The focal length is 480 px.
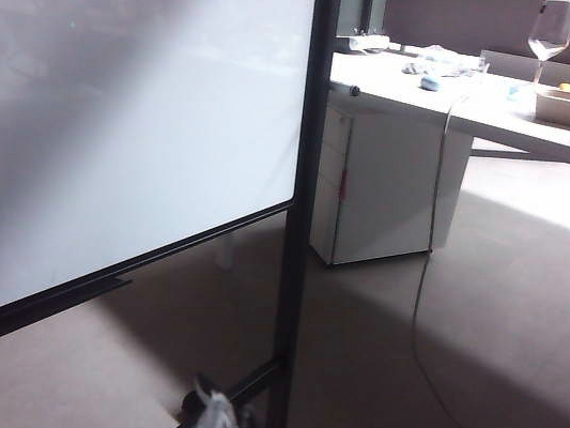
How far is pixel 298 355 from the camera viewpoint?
54.05 inches

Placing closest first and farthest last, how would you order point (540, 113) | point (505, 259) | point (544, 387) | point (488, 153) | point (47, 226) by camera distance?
point (47, 226)
point (540, 113)
point (544, 387)
point (505, 259)
point (488, 153)

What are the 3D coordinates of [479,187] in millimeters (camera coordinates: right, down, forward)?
(1042, -139, 2622)

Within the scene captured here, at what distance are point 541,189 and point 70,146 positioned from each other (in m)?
2.710

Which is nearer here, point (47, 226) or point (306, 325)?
point (47, 226)

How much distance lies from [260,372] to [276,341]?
2.55 inches

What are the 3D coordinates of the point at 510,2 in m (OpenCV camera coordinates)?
(0.686, -0.642, 1.513)

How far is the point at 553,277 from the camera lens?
6.083 ft

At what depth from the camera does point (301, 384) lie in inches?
50.20

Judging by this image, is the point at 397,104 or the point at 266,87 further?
the point at 397,104

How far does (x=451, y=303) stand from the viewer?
5.420 feet

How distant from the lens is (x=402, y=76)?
1.320 metres

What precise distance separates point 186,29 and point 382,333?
46.92 inches

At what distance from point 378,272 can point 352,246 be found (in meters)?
0.145

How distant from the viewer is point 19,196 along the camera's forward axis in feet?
1.442

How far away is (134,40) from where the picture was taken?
47.1 cm

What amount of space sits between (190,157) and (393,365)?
1017 mm

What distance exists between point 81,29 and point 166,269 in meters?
1.397

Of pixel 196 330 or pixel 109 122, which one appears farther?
pixel 196 330

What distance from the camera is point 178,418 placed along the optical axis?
3.839 feet

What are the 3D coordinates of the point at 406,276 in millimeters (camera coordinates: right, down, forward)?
(448, 230, 1781)

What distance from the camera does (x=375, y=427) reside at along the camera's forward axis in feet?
3.824

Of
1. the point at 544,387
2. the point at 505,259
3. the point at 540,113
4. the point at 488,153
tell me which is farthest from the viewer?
the point at 488,153
